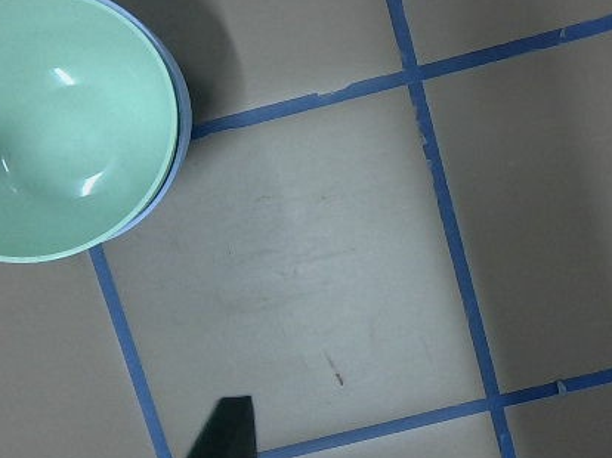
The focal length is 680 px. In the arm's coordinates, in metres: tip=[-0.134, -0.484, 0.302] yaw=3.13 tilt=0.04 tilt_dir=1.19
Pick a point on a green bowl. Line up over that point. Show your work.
Green bowl: at (55, 114)
Going straight down, the gripper lands at: (432, 181)
Gap right in the image ≈ -0.243 m
Gap up in the image ≈ 0.049 m
Image right, in the arm's axes = (cos(yaw), sin(yaw)) = (cos(3.13), sin(3.13)) = (-1.000, 0.012)
Image up, in the arm's axes = (-sin(yaw), cos(yaw)) = (-0.012, -1.000)
Move = gap right × image right + gap up × image up = -0.243 × (-1.000, 0.012) + 0.049 × (-0.012, -1.000) = (0.242, -0.052) m
Target = tip + move = (-0.134, -0.484) + (0.242, -0.052) = (0.108, -0.536) m
Distance to move = √(0.242² + (-0.052)²) = 0.248 m
Lined up before moving (within 0.02 m)? 0.248 ≥ 0.02, so no
